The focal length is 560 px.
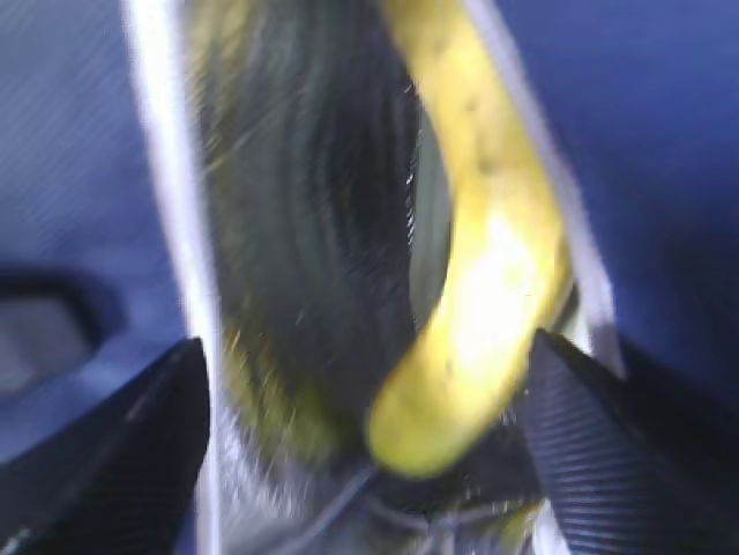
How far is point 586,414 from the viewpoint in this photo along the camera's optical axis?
92 millimetres

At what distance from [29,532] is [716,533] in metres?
0.072

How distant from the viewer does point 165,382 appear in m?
0.097

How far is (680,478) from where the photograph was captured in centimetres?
7.0

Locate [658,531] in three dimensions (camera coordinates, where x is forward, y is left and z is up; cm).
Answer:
(7.1, -3.5, -3.4)

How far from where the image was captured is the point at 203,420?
0.115 metres

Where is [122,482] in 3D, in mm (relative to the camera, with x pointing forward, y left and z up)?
(81, 35, -32)

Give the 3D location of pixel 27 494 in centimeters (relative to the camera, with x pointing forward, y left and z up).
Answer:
(6.7, 4.1, -2.8)

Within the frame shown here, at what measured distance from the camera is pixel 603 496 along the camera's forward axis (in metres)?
0.087

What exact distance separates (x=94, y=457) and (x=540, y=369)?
7.8 cm

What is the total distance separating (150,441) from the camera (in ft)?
0.297

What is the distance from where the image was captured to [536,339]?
4.52 inches

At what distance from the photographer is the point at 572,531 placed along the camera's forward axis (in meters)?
0.100

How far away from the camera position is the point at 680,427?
8.3 centimetres

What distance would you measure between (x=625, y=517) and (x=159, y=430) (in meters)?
0.072
